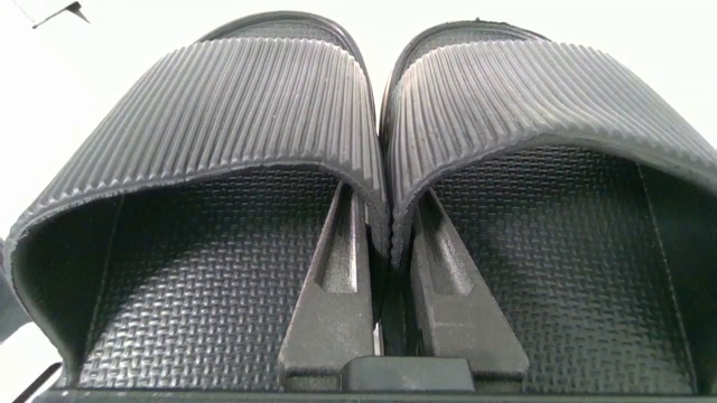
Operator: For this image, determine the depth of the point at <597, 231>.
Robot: 11.5 cm
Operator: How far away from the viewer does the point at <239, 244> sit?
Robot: 11.3 cm
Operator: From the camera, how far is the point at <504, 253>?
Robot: 11.3 cm
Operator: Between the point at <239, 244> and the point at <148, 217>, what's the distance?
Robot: 3.0 cm
